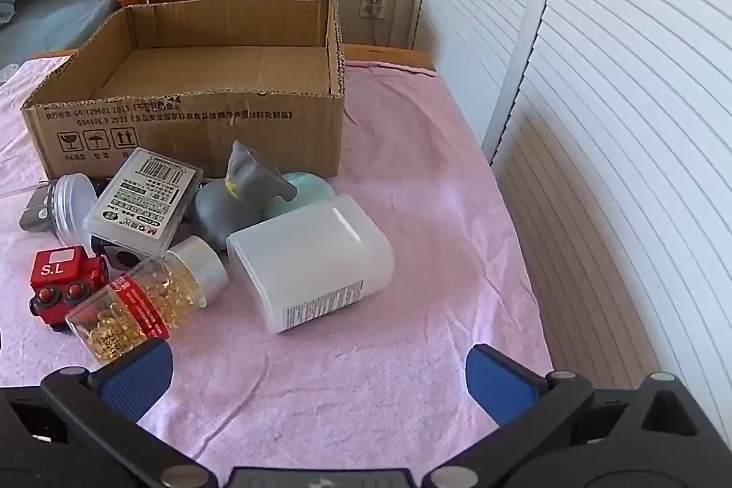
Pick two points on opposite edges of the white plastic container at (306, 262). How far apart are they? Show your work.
True span ≈ 6.5 cm
Opposite edges: (292, 211), (332, 310)
Span in pixels = sqrt((332 - 292)^2 + (310 - 211)^2) = 107 px
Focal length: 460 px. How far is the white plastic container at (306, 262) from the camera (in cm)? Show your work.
Distance = focal length * true span / span in pixels = 460 * 6.5 / 107 = 27.9 cm
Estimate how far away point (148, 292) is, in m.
0.230
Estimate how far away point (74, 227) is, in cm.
26.0
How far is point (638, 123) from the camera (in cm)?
39.2
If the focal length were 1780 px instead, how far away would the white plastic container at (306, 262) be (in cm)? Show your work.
Distance = focal length * true span / span in pixels = 1780 * 6.5 / 107 = 108.1 cm
